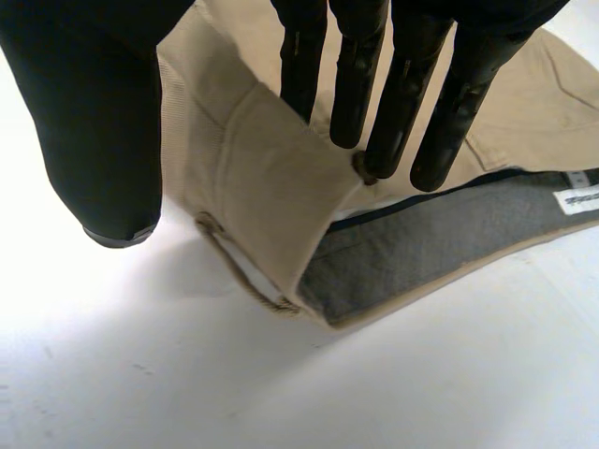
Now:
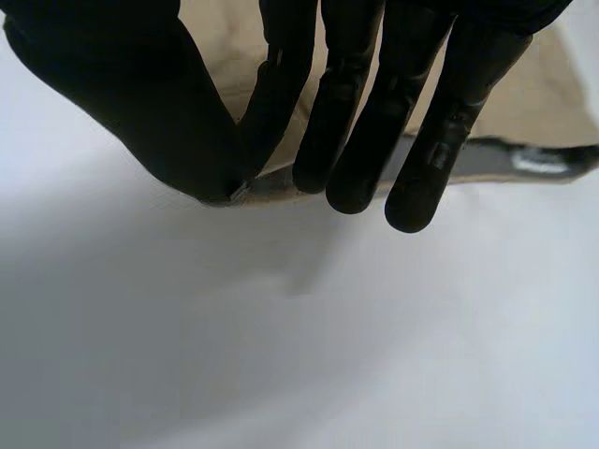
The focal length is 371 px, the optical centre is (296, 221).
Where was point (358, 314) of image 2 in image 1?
[418, 313]
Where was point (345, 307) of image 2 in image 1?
[401, 309]
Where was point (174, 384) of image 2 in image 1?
[234, 437]
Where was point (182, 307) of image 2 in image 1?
[223, 349]
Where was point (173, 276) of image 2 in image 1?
[207, 318]
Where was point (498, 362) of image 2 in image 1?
[597, 331]
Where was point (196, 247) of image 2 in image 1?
[223, 283]
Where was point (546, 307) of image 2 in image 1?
out of view
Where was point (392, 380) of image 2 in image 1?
[480, 378]
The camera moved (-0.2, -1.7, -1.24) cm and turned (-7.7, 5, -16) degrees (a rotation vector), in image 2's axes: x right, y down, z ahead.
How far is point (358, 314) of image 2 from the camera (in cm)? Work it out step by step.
Match in image 1: (418, 313)
Lens distortion: small
Without the rotation = (418, 313) rotated by (7.7, -5, 16) degrees = (359, 285)
Parallax in y = 285 - 314 = -29 px
Pixels from centre = 285 - 221 = 64 px
Depth = (focal length * move down - pixels from centre * move ahead) / parallax = (371 * (-1.7) - 64 * (-1.24)) / (-29) = (-630.7 - (-79.36)) / (-29) = -551.34 / (-29) = 19.0 cm
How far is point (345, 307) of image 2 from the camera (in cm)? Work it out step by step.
Match in image 1: (401, 309)
Lens distortion: small
Without the rotation = (401, 309) rotated by (7.7, -5, 16) degrees = (345, 277)
Parallax in y = 277 - 307 = -30 px
Pixels from centre = 277 - 221 = 56 px
Depth = (focal length * move down - pixels from centre * move ahead) / parallax = (371 * (-1.7) - 56 * (-1.24)) / (-30) = (-630.7 - (-69.44)) / (-30) = -561.26 / (-30) = 18.7 cm
